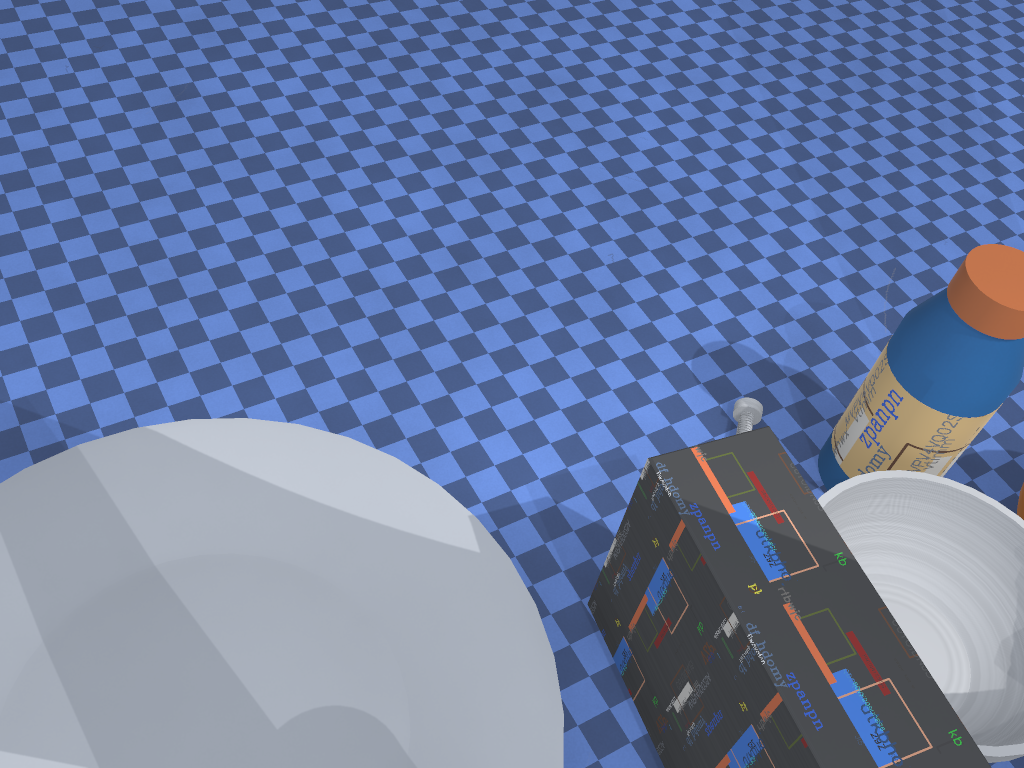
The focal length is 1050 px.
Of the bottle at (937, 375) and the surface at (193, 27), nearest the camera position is the bottle at (937, 375).
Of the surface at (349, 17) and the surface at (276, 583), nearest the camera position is the surface at (276, 583).
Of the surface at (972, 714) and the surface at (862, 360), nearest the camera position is the surface at (972, 714).
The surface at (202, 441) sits 14.4 inches from the camera.
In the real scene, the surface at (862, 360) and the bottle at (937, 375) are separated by 4.5 inches, point to point.
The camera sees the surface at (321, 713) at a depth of 12.8 inches.
